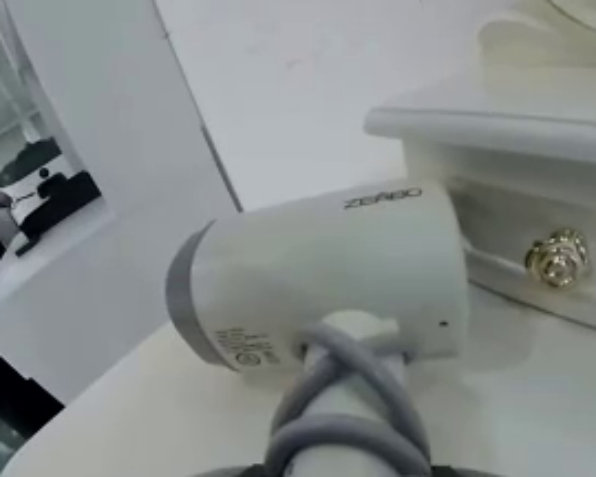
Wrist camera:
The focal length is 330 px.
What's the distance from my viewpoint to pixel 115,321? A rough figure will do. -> 710 millimeters
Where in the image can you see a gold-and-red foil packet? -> I can't tell, because I don't see any gold-and-red foil packet.
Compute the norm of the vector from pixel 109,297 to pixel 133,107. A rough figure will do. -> 392 millimeters
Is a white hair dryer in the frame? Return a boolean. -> true
